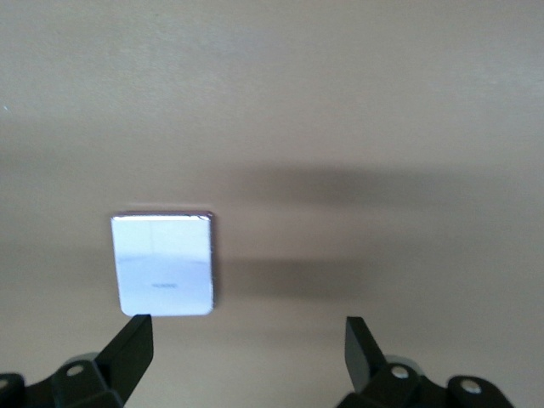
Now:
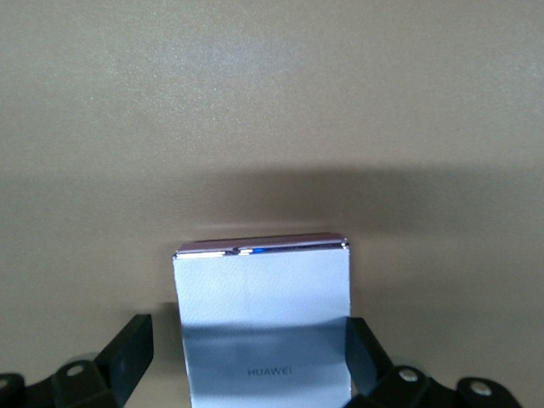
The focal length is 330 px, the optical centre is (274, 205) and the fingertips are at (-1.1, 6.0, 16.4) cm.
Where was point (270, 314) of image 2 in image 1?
[164, 253]
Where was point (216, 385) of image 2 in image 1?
[134, 292]
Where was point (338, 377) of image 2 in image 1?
[204, 292]
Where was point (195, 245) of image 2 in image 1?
[126, 213]
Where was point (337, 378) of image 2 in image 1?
[203, 293]
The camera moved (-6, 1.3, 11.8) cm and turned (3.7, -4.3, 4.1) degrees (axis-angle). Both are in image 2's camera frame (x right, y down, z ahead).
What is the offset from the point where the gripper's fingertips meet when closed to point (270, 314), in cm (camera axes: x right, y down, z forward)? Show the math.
Same point in image 1: (164, 253)
Lens distortion: small
Without the rotation = (164, 253) rotated by (-3.7, 4.3, -4.1) degrees = (194, 281)
Shift in x = 194 - 270 = -76 px
Pixels from centre = 194 - 274 = -80 px
Depth = (focal length * move right - pixels from centre * move ahead) / shift = (330 * (-6) - (-80) * 11.8) / (-76) = (-1980 - (-944)) / (-76) = -1036 / (-76) = 13.6 cm
Right of the camera = (x - centre x) * depth / focal length = (270 - 274) * 13.6 / 330 = -0.2 cm
Down from the camera = (y - centre y) * depth / focal length = (314 - 205) * 13.6 / 330 = 4.5 cm
Offset = (right, down, depth) - fingertips = (-0.2, 4.5, 13.6) - (-1.1, 6.0, 16.4) = (0.9, -1.5, -2.8) cm
Between the fingers? maybe
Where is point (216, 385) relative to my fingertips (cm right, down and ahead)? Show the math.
Same point in image 1: (134, 292)
Lens distortion: small
Without the rotation = (134, 292) rotated by (-3.7, 4.3, -4.1) degrees = (167, 321)
Shift in y = 321 - 385 = -64 px
Pixels from centre = 321 - 205 = 116 px
Depth = (focal length * move down - pixels from centre * move ahead) / shift = (330 * 1.3 - 116 * 11.8) / (-64) = (429 - 1368.8) / (-64) = -939.8 / (-64) = 14.7 cm
Right of the camera = (x - centre x) * depth / focal length = (216 - 274) * 14.7 / 330 = -2.6 cm
Down from the camera = (y - centre y) * depth / focal length = (385 - 205) * 14.7 / 330 = 8.0 cm
Offset = (right, down, depth) - fingertips = (-2.6, 8.0, 14.7) - (-1.1, 6.0, 16.4) = (-1.5, 2.0, -1.7) cm
Between the fingers? no
